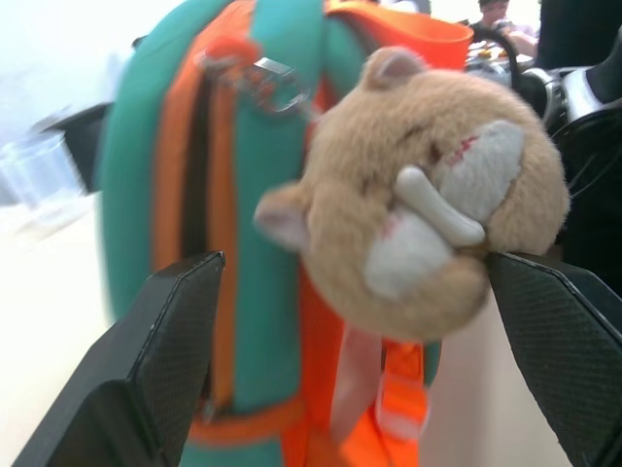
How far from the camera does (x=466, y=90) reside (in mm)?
99

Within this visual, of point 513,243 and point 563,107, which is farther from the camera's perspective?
point 563,107

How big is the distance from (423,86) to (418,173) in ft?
0.080

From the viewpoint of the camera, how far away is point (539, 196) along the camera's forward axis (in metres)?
0.095

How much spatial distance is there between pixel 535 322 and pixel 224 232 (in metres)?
0.084

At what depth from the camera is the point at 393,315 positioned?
9.7cm

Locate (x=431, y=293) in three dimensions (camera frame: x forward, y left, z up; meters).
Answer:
(0.095, -0.030, -0.015)

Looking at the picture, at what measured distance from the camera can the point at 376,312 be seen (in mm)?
97

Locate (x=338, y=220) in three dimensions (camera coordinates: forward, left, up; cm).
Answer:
(9.9, -0.7, 0.4)

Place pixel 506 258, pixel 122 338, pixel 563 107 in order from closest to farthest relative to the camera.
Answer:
pixel 122 338, pixel 506 258, pixel 563 107

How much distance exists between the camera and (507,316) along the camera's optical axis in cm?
9.0

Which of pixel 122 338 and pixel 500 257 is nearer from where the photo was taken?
pixel 122 338

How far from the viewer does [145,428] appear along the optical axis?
60 mm

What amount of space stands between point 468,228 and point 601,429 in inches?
1.90

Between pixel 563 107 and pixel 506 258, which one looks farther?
pixel 563 107

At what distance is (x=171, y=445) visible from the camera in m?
0.066

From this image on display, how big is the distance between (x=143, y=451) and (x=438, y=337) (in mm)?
72

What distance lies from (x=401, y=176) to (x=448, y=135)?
1.6 centimetres

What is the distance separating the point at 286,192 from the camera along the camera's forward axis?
0.348 feet

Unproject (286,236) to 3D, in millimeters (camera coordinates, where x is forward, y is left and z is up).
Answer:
(106, 7, -1)

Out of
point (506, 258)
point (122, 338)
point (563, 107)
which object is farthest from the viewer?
point (563, 107)

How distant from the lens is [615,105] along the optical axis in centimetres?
26.5

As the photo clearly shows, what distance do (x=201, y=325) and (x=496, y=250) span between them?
0.244 feet
